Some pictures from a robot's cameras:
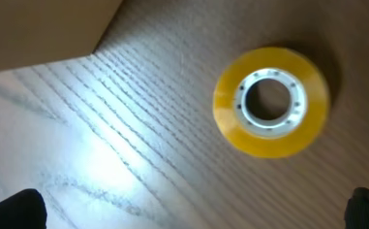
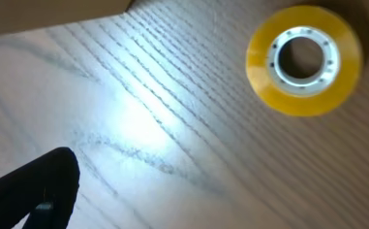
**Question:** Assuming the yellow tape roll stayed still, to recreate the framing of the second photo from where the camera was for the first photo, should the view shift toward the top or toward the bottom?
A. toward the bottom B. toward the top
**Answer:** A

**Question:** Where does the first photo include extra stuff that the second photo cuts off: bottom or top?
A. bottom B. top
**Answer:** B

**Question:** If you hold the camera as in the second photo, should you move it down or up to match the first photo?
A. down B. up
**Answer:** B

